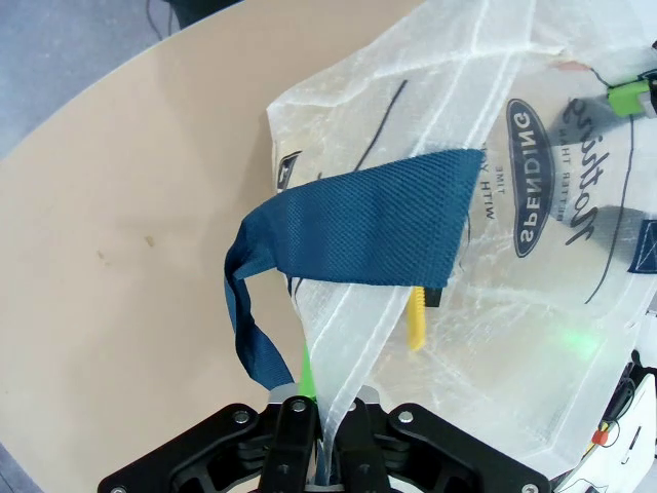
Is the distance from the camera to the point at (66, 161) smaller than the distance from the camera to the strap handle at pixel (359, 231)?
No.
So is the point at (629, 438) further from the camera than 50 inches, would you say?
No.
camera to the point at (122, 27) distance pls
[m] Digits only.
0.865
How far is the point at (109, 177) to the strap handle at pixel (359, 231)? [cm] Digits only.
35.2
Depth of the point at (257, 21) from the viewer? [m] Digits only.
0.363
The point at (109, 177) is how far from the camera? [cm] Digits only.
33.7
